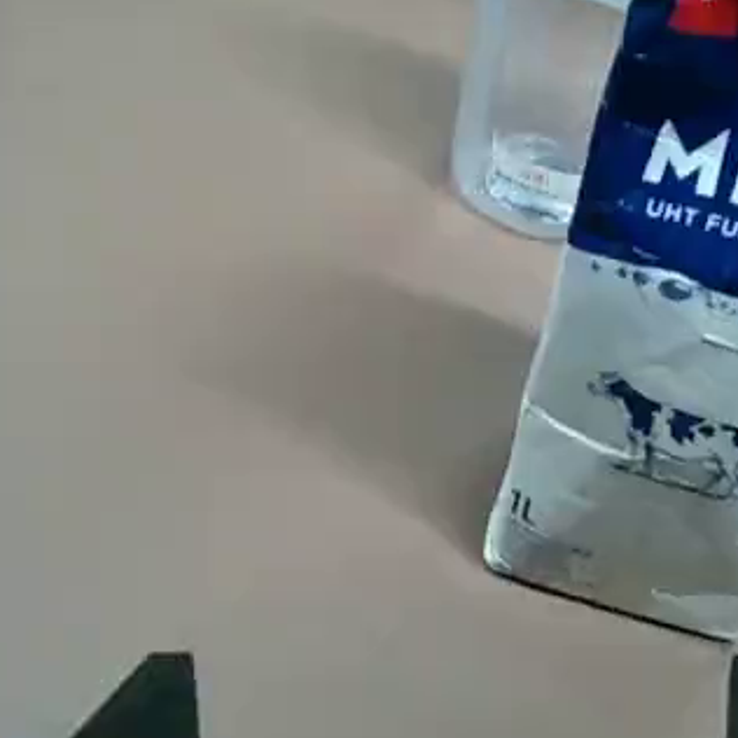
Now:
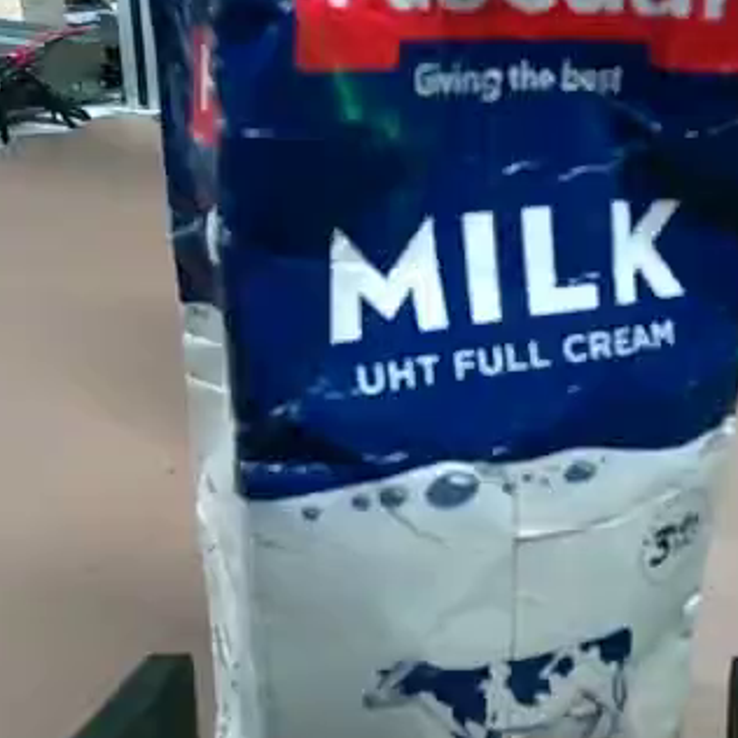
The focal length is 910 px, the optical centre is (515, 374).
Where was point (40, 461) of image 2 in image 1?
[305, 162]
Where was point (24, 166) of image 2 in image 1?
out of view
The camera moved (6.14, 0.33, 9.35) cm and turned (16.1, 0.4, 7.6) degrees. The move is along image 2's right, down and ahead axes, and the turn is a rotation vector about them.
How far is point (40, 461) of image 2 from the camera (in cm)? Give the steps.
Same point in image 1: (305, 162)
Lens distortion: small
Corrected for the turn = (305, 162) rotated by (-16.1, -0.4, -7.6) degrees = (294, 450)
Shift in x = 294 − 40 = 254 px
Pixels from centre = 294 − 515 = -221 px
Depth = (focal length × move right − pixels from centre × move ahead) / shift = (910 × 6.14 − (-221) × 9.35) / 254 = (5587.4 − (-2066.35)) / 254 = 7653.75 / 254 = 30.1 cm
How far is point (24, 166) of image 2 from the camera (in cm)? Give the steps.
Same point in image 1: out of view, so can't triangulate
Estimated depth ≈ 62.2 cm
